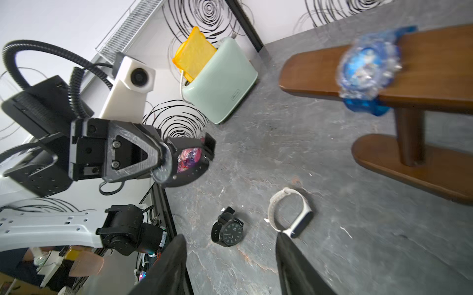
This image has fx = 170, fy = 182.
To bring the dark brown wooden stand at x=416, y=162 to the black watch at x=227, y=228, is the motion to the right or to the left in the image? left
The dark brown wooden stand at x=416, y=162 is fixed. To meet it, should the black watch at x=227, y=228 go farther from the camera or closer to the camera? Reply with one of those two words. closer
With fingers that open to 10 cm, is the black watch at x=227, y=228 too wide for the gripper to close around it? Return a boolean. false
